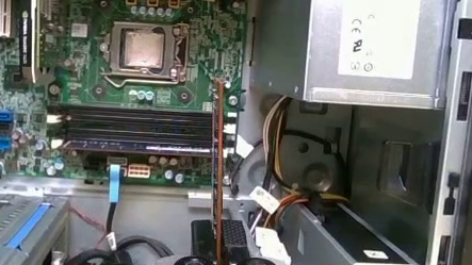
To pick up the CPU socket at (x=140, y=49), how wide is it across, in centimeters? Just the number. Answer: 4.7
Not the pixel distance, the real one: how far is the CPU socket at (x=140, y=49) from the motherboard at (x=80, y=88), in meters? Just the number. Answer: 0.063
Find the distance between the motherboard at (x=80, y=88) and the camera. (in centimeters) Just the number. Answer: 36.9
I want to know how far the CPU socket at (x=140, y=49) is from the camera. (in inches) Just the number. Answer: 14.3
